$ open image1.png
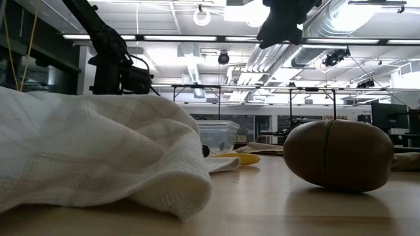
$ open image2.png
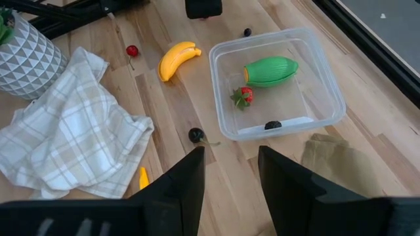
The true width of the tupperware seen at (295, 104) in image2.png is 0.172 meters.
